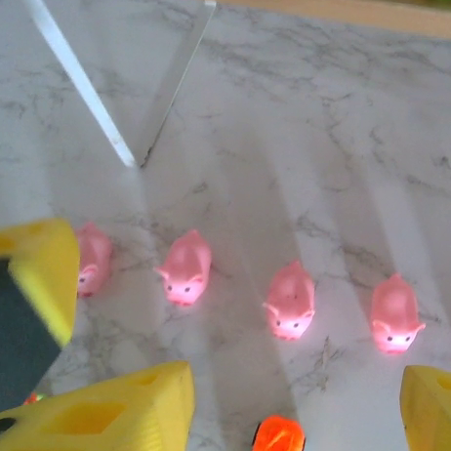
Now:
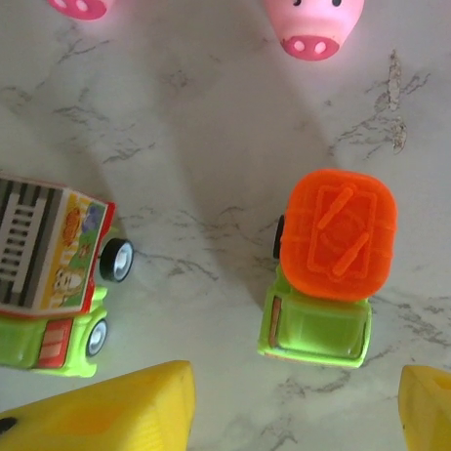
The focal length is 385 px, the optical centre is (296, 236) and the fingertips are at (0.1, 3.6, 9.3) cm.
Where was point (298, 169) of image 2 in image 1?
[272, 396]
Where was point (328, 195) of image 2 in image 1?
[274, 431]
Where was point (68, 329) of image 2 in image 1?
out of view
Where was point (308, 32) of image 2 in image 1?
[283, 334]
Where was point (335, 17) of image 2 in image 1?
[295, 330]
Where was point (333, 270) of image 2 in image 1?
out of view
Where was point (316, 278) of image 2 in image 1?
out of view
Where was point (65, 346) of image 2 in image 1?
out of view
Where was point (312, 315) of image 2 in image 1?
out of view
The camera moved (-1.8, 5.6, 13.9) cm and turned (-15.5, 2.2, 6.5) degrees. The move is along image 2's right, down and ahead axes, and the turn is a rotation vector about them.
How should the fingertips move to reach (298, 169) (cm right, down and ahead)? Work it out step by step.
Same point in image 1: (272, 396)
Lens distortion: small
Corrected for the turn = (272, 396) rotated by (15.5, -2.2, -6.5) degrees = (271, 286)
Disparity in y = 286 - 169 = 117 px
Pixels from centre = 286 - 236 = 50 px
Depth = (focal length * move down - pixels from centre * move ahead) / disparity = (385 * 5.6 - 50 * 13.9) / 117 = (2156 - 695) / 117 = 1461 / 117 = 12.5 cm
Right of the camera = (x - centre x) * depth / focal length = (298 - 296) * 12.5 / 385 = 0.1 cm
Down from the camera = (y - centre y) * depth / focal length = (169 - 236) * 12.5 / 385 = -2.2 cm
Offset = (right, down, depth) - fingertips = (0.1, -2.2, 12.5) - (0.1, 3.6, 9.3) = (0.0, -5.8, 3.2) cm
Would closing now pinch that exact spot? no
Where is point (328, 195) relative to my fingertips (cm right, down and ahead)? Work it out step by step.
Same point in image 1: (274, 431)
Lens distortion: small
Corrected for the turn = (274, 431) rotated by (15.5, -2.2, -6.5) degrees = (276, 316)
Disparity in y = 316 - 195 = 121 px
Pixels from centre = 316 - 236 = 80 px
Depth = (focal length * move down - pixels from centre * move ahead) / disparity = (385 * 5.6 - 80 * 13.9) / 121 = (2156 - 1112) / 121 = 1044 / 121 = 8.6 cm
Right of the camera = (x - centre x) * depth / focal length = (328 - 296) * 8.6 / 385 = 0.7 cm
Down from the camera = (y - centre y) * depth / focal length = (195 - 236) * 8.6 / 385 = -0.9 cm
Offset = (right, down, depth) - fingertips = (0.7, -0.9, 8.6) - (0.1, 3.6, 9.3) = (0.6, -4.5, -0.7) cm
Would closing now pinch that exact spot? no
